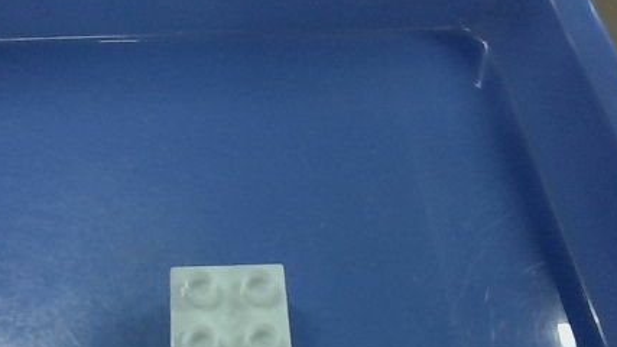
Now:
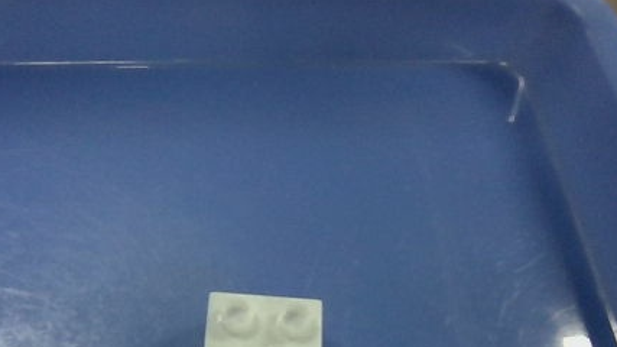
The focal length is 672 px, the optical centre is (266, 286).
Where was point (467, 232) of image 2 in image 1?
[434, 194]
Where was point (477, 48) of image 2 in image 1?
[442, 15]
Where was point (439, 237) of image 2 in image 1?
[406, 200]
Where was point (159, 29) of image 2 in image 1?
[123, 3]
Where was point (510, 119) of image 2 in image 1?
[477, 84]
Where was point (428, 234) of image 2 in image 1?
[395, 197]
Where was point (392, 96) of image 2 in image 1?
[358, 64]
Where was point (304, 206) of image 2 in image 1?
[271, 172]
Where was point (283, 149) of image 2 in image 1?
[250, 118]
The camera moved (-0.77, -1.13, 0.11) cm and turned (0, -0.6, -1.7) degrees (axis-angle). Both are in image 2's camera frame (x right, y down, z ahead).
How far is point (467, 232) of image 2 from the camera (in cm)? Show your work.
In image 1: (434, 194)
Lens distortion: small
With the camera's turn undone = (434, 194) rotated by (0, 0.6, 1.7) degrees = (444, 199)
Shift in y = 199 − 232 = -33 px
Pixels from centre = 199 − 286 = -87 px
Depth = (focal length × move down − pixels from centre × move ahead) ÷ shift = (672 × (-1.13) − (-87) × 0.11) ÷ (-33) = (-759.36 − (-9.57)) ÷ (-33) = -749.79 ÷ (-33) = 22.7 cm
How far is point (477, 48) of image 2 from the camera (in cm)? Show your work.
In image 1: (442, 15)
Lens distortion: small
With the camera's turn undone = (442, 15) rotated by (0, 0.6, 1.7) degrees = (458, 20)
Shift in y = 20 − 48 = -28 px
Pixels from centre = 20 − 286 = -266 px
Depth = (focal length × move down − pixels from centre × move ahead) ÷ shift = (672 × (-1.13) − (-266) × 0.11) ÷ (-28) = (-759.36 − (-29.26)) ÷ (-28) = -730.1 ÷ (-28) = 26.1 cm
